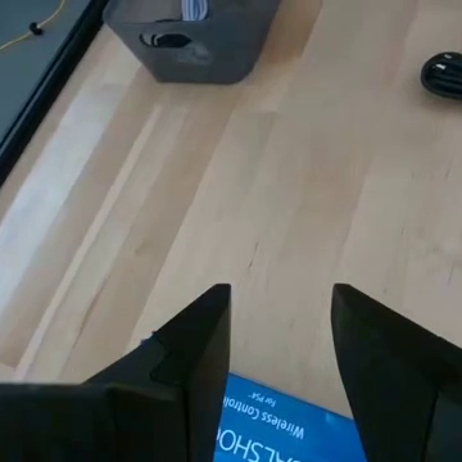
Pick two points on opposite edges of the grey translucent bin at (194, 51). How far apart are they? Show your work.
Real span ~ 14.3 cm
Edges: (123, 41), (263, 41)
Span in pixels = 263 - 123 = 140 px
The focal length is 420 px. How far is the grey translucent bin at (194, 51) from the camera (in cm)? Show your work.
Distance from the camera = focal length * real span / span in pixels = 420 * 14.3 / 140 = 42.9 cm
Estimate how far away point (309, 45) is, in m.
0.425
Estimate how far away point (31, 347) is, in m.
0.361
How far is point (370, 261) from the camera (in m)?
0.305
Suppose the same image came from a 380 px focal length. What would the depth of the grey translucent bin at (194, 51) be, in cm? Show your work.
Distance from the camera = focal length * real span / span in pixels = 380 * 14.3 / 140 = 38.8 cm
